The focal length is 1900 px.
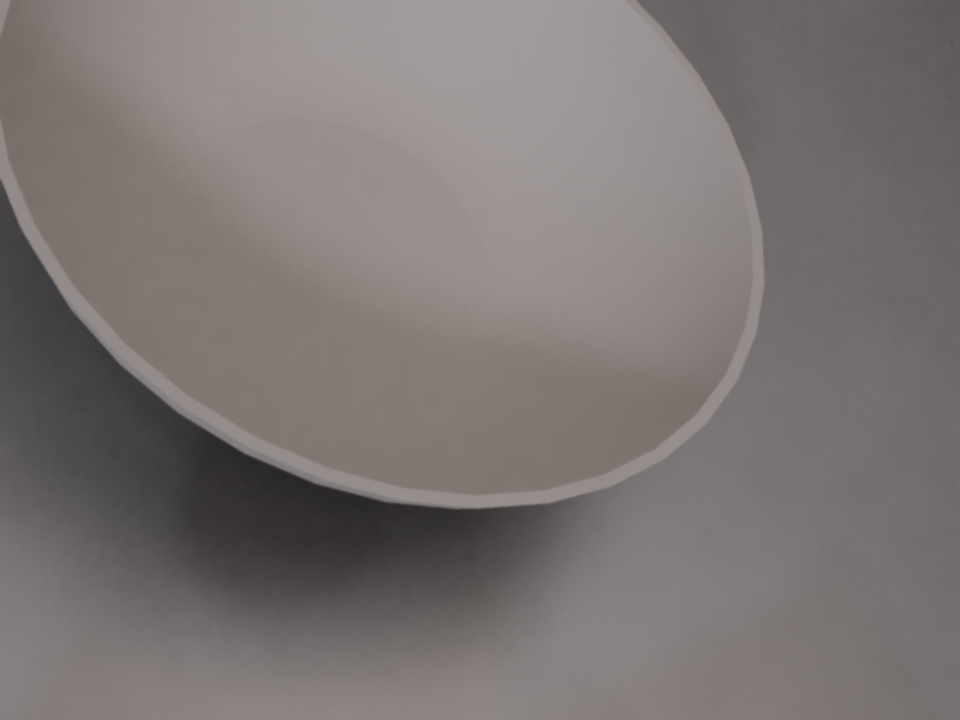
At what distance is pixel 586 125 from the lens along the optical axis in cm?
49.7

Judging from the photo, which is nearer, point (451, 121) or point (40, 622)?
point (40, 622)

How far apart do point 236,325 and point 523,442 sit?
0.072 m

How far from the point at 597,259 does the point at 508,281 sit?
24 millimetres

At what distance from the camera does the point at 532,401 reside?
0.456 metres

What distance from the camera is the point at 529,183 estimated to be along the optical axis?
1.628ft

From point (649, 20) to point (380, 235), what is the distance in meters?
0.091

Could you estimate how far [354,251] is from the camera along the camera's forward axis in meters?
0.468

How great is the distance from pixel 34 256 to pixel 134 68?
55 millimetres

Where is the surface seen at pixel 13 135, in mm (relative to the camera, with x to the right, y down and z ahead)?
(-100, -48, 405)

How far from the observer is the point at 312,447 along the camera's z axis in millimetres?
419

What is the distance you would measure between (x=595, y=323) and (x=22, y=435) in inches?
5.69

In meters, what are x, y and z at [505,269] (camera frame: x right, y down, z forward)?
(0.007, -0.023, 0.484)

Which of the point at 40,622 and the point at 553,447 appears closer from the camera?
the point at 40,622

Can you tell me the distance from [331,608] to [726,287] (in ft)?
0.410

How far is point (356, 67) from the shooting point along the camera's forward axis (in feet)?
1.627

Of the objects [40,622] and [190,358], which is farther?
[190,358]

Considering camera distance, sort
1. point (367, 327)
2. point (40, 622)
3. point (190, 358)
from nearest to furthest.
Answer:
point (40, 622), point (190, 358), point (367, 327)

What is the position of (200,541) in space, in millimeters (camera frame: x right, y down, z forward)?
(-61, 39, 413)

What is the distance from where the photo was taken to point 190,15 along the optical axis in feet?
1.547

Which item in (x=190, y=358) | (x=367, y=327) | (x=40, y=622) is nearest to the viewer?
(x=40, y=622)

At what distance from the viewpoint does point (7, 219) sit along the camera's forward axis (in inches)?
17.24

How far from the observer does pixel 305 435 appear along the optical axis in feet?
1.393
